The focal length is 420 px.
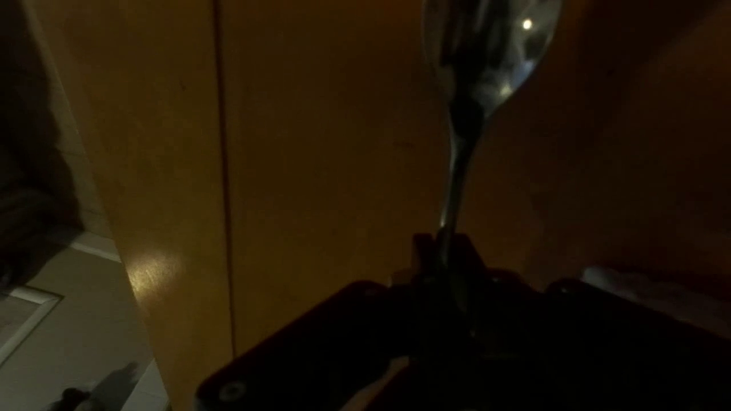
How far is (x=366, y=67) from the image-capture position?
0.165 m

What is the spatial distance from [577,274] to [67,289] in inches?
76.82

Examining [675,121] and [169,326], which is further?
[169,326]

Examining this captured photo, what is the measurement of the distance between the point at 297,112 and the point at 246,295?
16.3cm

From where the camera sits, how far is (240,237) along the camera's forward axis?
0.254 m

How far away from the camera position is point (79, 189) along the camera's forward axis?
161.8 cm

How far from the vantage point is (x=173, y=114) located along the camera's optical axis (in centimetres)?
19.9

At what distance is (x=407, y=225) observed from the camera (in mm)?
220

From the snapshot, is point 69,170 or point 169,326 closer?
point 169,326

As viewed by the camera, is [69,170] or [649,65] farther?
[69,170]

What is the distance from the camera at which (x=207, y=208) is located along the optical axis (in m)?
0.241

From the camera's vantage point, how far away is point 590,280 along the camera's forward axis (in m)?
0.213

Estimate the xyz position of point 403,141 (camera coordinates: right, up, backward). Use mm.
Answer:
(16, 29, -186)

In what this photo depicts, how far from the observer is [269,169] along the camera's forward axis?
0.211 metres

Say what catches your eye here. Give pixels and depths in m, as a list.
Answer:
- silver spoon (469, 113): 0.133 m

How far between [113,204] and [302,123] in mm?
146

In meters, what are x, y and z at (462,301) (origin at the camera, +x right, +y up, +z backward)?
(0.032, -0.032, -0.142)

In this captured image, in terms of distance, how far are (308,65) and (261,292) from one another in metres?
0.175
